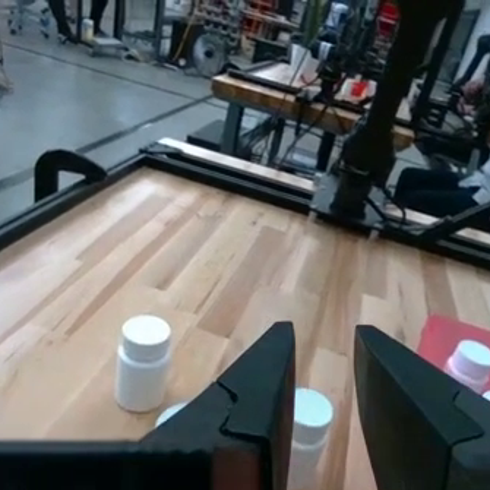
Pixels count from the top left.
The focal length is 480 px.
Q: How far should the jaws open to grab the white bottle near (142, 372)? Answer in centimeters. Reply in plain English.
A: Best guess: 3.9 cm.
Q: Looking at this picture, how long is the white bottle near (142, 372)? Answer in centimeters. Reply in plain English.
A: Best guess, 7.9 cm.
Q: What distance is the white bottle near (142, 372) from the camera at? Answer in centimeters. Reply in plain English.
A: Somewhere near 35.7 cm.
